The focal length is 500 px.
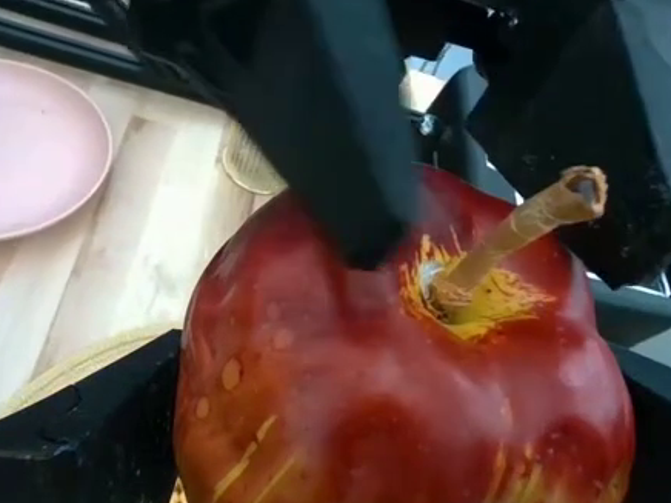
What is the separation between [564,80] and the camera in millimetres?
93

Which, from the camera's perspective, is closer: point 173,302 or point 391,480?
point 391,480

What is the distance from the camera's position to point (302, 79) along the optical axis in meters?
0.058

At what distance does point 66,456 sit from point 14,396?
0.361 metres

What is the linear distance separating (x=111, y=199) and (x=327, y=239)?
44.2 cm

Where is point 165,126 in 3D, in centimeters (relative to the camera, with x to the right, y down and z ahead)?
(-17.9, -13.1, 52.2)

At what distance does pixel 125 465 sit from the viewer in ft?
0.234

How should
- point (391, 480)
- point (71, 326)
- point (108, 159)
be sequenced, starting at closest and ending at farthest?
1. point (391, 480)
2. point (71, 326)
3. point (108, 159)

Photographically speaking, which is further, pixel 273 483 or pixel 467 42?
pixel 467 42

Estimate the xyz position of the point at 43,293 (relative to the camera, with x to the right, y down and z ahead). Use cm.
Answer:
(-23.4, 3.3, 39.5)

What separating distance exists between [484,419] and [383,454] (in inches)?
0.53

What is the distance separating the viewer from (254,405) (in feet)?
0.216

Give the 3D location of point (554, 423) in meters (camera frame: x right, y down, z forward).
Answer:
(0.029, 0.023, 0.065)

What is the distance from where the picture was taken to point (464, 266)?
0.072 meters

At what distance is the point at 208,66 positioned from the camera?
0.084 metres

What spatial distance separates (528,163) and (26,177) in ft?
1.532

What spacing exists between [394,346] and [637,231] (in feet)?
0.128

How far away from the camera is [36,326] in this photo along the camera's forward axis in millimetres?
380

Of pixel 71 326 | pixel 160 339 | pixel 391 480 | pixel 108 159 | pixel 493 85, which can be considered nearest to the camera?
pixel 391 480

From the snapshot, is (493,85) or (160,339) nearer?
(160,339)

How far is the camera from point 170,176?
493 mm

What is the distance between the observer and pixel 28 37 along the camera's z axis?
0.504 metres

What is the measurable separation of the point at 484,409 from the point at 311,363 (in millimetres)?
23
